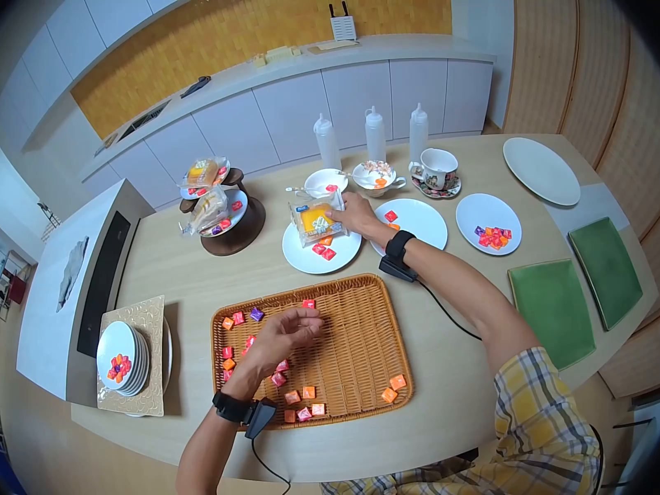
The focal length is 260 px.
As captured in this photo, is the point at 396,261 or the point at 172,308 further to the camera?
the point at 172,308

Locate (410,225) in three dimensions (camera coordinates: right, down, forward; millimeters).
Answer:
(174, -47, 529)

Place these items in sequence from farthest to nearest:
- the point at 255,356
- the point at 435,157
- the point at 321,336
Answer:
1. the point at 435,157
2. the point at 321,336
3. the point at 255,356

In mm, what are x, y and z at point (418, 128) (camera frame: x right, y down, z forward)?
(225, -298, 561)

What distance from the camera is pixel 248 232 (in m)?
0.617

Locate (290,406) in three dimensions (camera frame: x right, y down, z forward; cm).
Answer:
(-6.6, 27.8, 37.8)

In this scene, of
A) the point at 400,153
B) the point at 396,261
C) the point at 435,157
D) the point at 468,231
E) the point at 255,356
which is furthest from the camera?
the point at 400,153

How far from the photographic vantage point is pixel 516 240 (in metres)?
0.470

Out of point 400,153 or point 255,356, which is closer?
point 255,356

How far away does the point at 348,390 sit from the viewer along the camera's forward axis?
15.28 inches

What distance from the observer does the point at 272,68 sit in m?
1.370

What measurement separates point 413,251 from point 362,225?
0.107m

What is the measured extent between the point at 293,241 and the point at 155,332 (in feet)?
1.322

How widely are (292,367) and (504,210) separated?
0.584 m

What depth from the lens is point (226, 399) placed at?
284 mm

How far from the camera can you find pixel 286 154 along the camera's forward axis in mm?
1834

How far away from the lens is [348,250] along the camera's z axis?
52.8 cm

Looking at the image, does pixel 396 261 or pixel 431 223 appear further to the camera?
pixel 431 223

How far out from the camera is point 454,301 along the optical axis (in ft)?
1.009

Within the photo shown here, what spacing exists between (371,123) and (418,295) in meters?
0.411

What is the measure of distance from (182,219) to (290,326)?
605 millimetres

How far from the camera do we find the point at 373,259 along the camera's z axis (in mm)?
522

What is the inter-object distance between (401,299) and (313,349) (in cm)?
18.5
